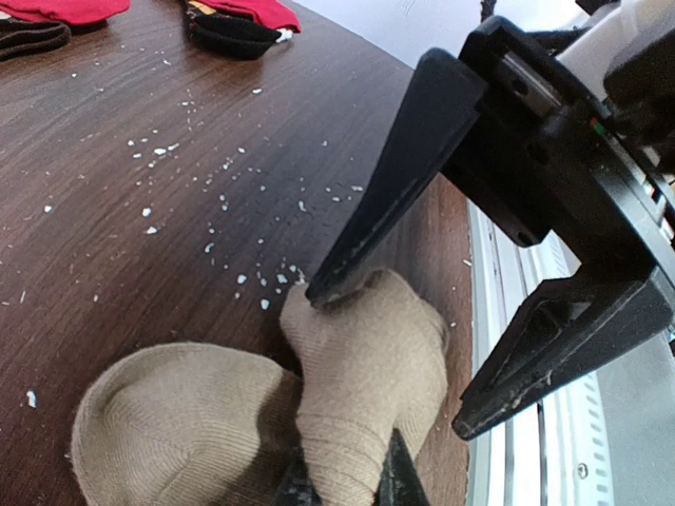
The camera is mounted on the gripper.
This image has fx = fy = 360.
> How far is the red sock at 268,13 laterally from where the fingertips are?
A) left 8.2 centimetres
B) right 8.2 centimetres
A
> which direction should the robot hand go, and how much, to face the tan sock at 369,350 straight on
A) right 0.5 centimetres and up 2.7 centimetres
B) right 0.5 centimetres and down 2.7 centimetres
A
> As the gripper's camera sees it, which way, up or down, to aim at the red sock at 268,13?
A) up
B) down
A
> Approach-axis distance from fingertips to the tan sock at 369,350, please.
1.1 centimetres
